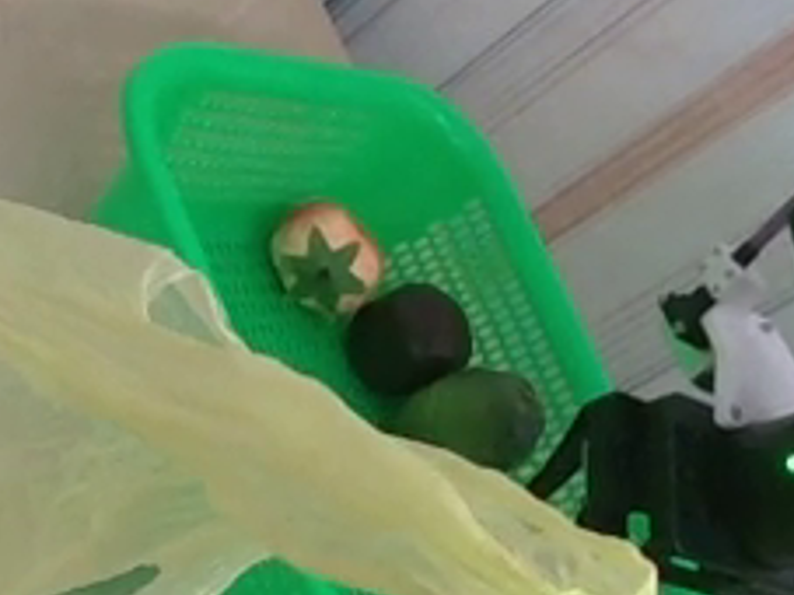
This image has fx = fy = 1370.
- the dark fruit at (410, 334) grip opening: 6 centimeters
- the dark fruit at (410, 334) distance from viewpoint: 69 centimeters
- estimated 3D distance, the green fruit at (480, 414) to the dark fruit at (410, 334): 6 centimeters
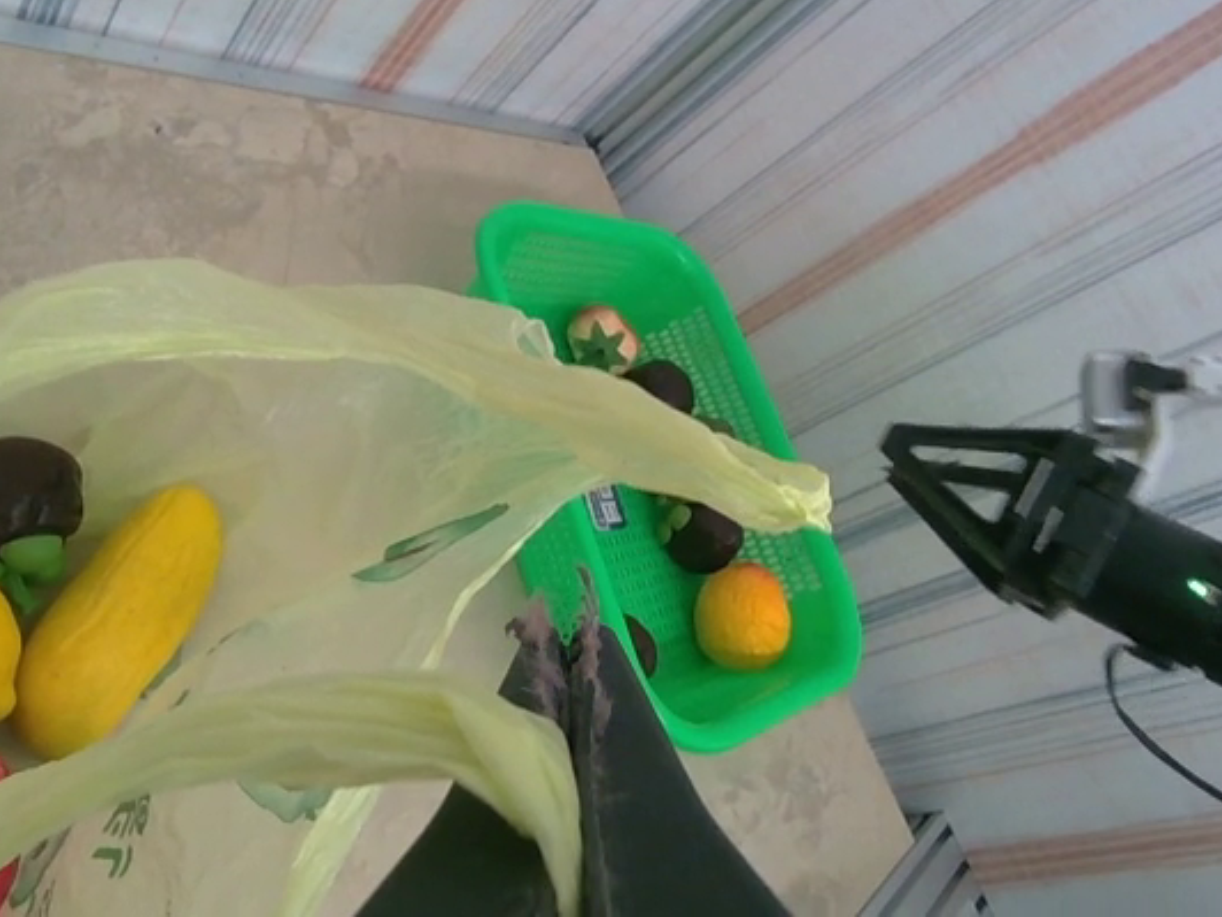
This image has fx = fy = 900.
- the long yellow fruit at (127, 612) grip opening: 5 centimeters
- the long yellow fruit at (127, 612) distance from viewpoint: 37 centimeters
